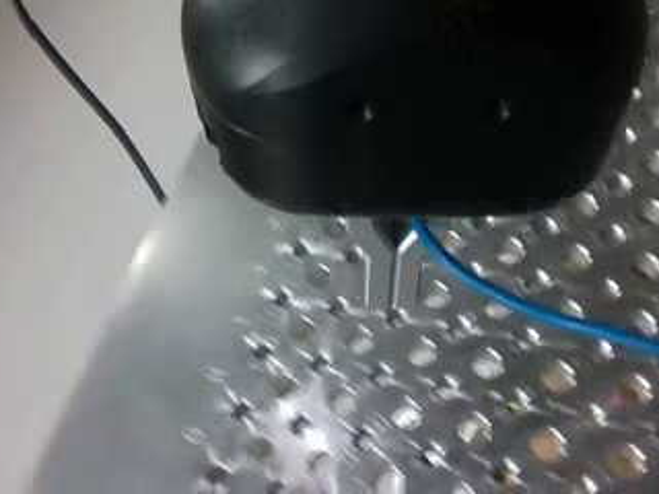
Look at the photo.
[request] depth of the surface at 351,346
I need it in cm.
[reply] 19.8cm
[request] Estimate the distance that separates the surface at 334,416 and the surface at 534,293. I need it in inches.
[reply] 2.9in
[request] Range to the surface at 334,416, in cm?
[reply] 18.7cm
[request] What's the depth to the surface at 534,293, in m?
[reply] 0.193m
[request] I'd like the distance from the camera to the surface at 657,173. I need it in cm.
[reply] 20.4cm
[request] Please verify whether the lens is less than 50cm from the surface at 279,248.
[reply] yes
